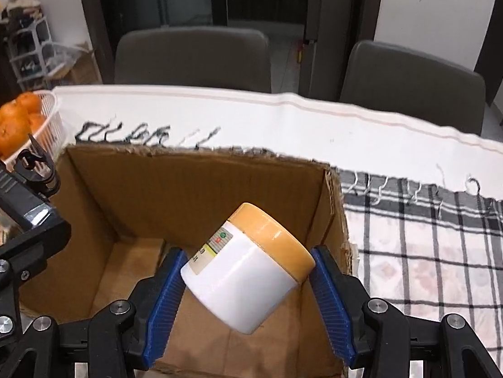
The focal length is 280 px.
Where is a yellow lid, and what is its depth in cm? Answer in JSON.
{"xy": [248, 219], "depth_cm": 10.0}
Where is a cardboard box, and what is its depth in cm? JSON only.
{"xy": [130, 202], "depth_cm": 25.3}
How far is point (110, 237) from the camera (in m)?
0.297
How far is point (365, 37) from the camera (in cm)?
109.1
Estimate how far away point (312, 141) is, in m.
0.437
